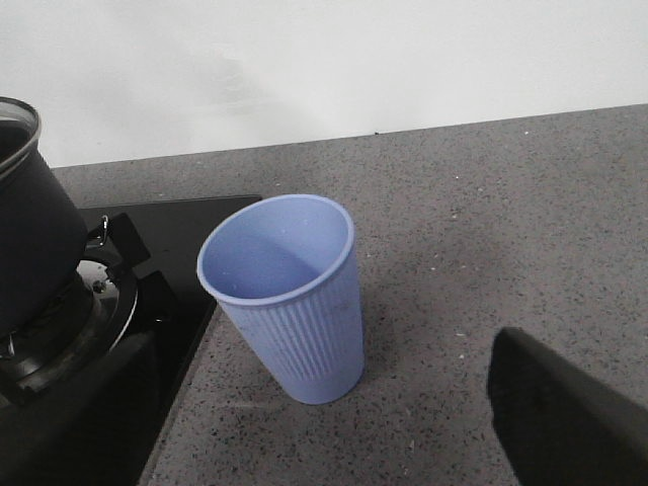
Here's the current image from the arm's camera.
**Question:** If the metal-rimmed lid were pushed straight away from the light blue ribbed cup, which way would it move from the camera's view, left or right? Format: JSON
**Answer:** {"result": "left"}

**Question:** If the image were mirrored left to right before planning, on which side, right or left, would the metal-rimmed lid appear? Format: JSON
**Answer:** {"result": "right"}

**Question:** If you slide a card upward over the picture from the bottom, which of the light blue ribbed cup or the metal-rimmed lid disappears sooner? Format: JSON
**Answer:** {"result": "the light blue ribbed cup"}

